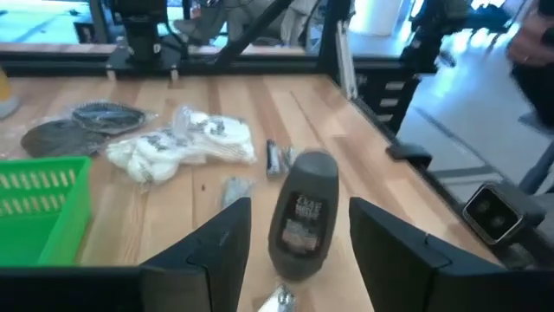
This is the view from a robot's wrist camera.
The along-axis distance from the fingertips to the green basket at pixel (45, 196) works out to 123mm.
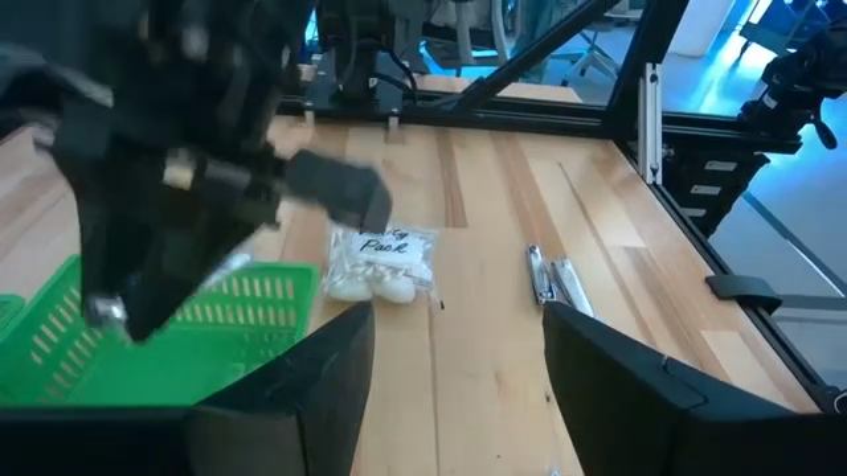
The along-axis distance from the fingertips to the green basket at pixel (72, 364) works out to 116mm.
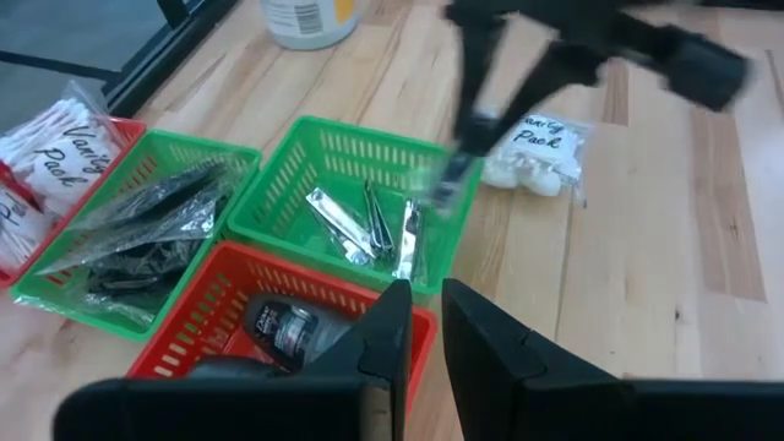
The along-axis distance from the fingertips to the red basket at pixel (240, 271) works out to 147mm.
